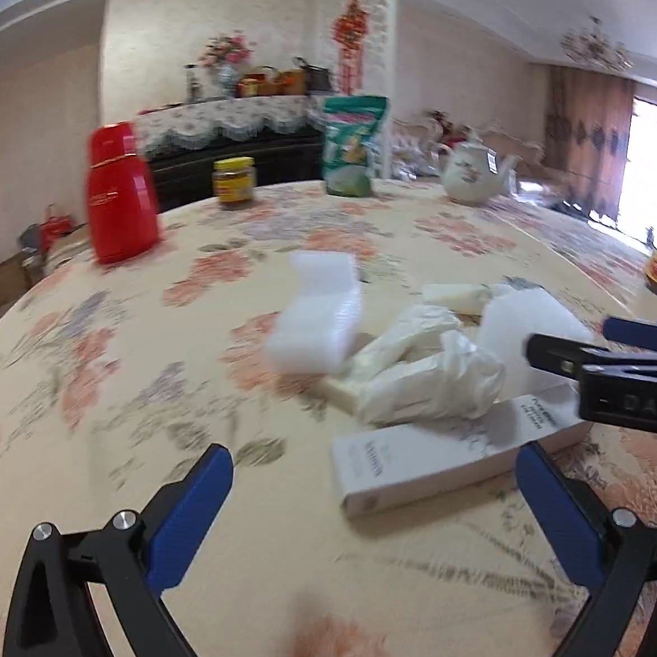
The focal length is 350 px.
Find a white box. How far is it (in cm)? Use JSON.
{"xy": [383, 468], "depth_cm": 15.4}
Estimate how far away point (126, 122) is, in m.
0.356
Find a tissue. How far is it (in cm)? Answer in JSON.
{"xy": [458, 382], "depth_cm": 16.8}
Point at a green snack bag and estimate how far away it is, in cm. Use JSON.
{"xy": [353, 120], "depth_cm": 63.6}
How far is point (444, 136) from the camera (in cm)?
319.9
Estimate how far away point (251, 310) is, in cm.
31.5
